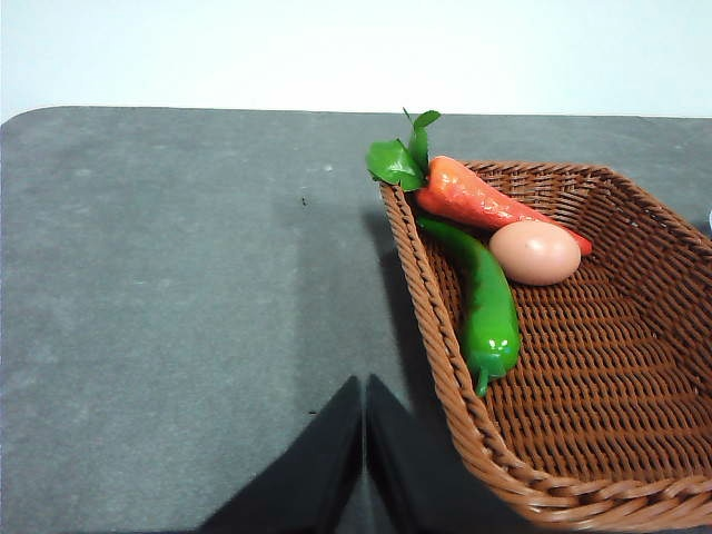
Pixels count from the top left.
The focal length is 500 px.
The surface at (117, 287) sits 34.5 centimetres from the camera.
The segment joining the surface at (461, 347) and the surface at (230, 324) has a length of 14.6 centimetres.
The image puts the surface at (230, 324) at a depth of 32.0 centimetres.
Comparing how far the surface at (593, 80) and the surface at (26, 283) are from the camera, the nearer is the surface at (26, 283).
